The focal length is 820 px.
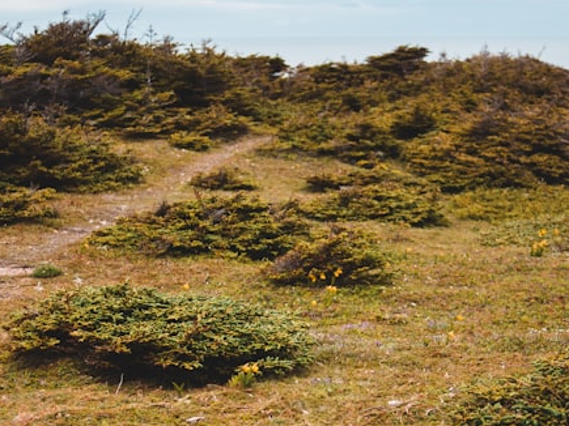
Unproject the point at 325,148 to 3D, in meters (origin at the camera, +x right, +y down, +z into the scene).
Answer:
(1.24, -1.97, 24.63)

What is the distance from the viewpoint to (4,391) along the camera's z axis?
898 cm

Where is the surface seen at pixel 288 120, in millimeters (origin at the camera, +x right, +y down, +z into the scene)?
(152, -3189, 28048)

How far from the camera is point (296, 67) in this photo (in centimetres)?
3541

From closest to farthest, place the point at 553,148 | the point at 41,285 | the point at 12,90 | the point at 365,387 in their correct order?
the point at 365,387 < the point at 41,285 < the point at 553,148 < the point at 12,90

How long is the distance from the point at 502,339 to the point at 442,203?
9442mm

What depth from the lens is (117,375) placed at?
940cm

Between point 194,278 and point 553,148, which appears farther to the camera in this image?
point 553,148

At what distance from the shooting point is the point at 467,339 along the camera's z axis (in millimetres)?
10373

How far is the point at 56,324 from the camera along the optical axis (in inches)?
388

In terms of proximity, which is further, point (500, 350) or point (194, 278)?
point (194, 278)

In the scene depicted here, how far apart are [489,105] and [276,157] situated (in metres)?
7.19

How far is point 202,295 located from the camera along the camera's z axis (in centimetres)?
1166

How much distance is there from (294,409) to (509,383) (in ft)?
6.96

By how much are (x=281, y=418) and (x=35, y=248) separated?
8843 mm

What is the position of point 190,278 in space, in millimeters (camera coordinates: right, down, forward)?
(-1531, 1067, 13583)

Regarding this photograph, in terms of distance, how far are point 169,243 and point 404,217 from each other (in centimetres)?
545

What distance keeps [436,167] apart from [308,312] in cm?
1115

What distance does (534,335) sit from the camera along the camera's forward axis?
1044 cm

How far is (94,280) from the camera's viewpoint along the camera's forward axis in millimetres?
13493

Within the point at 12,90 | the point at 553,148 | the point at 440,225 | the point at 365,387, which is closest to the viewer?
the point at 365,387

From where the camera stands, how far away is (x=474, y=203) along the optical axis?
19282 mm

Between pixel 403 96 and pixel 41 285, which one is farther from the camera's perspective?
pixel 403 96
